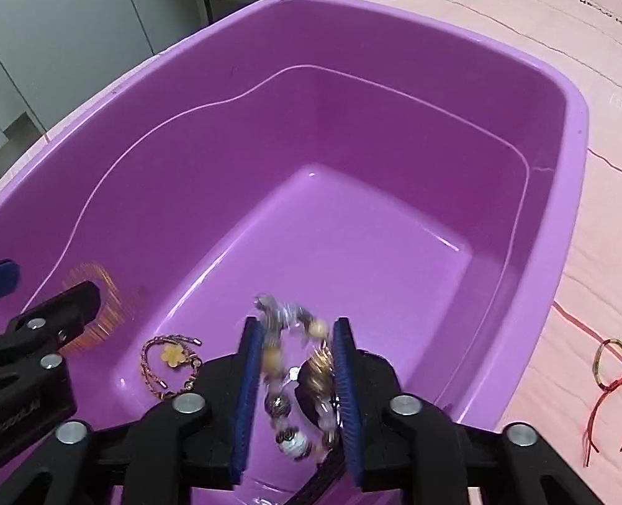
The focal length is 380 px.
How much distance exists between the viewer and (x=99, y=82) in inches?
45.32

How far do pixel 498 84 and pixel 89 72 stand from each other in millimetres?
1385

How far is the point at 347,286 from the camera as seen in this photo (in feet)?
1.067

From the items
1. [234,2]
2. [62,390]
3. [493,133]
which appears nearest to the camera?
[62,390]

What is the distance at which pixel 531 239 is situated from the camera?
0.450 ft

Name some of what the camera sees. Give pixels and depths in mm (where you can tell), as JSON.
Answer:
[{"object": "red string bracelet", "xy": [617, 379]}, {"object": "yellow flower charm", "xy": [171, 358], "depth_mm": 297}]

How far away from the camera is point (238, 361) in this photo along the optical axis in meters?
0.098

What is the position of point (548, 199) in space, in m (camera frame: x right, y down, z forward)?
(0.099, -0.021, 0.135)

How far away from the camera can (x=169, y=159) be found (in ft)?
0.847

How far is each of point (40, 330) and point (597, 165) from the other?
1.798 feet

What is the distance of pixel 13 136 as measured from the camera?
4.620 feet

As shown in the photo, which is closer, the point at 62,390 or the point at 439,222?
the point at 62,390

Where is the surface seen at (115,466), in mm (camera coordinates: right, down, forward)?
(-40, 44, 62)

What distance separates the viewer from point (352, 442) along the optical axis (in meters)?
0.072

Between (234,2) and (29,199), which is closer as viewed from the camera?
(29,199)

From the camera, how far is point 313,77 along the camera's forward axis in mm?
308

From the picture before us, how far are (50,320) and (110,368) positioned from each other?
20.2 cm

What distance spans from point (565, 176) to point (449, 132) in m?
0.139
